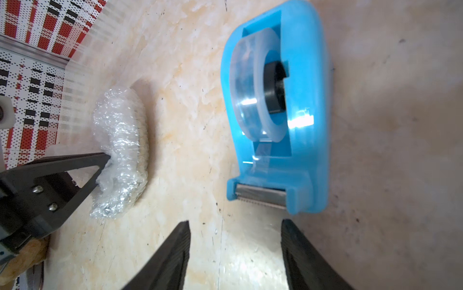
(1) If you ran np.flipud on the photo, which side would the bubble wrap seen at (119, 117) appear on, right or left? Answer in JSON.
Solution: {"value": "left"}
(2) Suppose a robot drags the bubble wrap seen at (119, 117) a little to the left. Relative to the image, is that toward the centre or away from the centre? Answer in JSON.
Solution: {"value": "away from the centre"}
